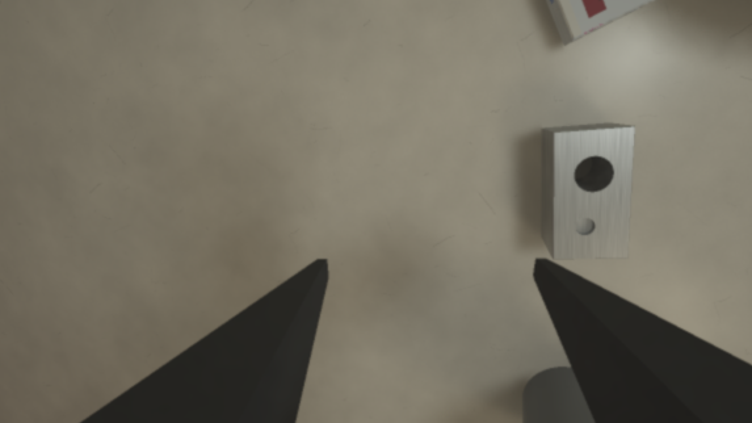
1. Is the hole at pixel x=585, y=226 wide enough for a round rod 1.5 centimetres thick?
No
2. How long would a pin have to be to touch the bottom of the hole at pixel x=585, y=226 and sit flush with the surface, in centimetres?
~0.4 centimetres
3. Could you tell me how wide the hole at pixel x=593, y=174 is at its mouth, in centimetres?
~1.9 centimetres
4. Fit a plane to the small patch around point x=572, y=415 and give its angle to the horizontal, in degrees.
~83 degrees
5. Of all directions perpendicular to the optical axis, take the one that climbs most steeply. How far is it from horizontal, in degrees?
~22 degrees
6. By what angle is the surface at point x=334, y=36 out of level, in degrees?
~0 degrees
